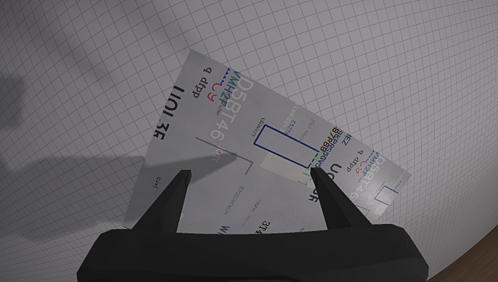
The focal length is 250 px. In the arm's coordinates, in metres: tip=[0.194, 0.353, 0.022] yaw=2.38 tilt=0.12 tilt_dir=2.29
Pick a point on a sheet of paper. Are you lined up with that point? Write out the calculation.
Sheet of paper: pixel (253, 158)
Where the gripper would land: (242, 137)
Error right in the picture ≈ 0.011 m
Error up in the picture ≈ -0.021 m
Picture right, in the arm's axes = (cos(yaw), sin(yaw)) = (cos(2.38), sin(2.38)) = (-0.724, 0.690)
Picture up, in the arm's axes = (-sin(yaw), cos(yaw)) = (-0.690, -0.724)
Move = error right × picture right + error up × picture up = 0.011 × (-0.724, 0.690) + (-0.021) × (-0.690, -0.724) = (0.007, 0.023) m
Target = tip + move = (0.194, 0.353) + (0.007, 0.023) = (0.201, 0.376) m
Length of the move = √(0.007² + 0.023²) = 0.024 m
Lined up (within 0.02 m)? 0.024 ≥ 0.02, so no
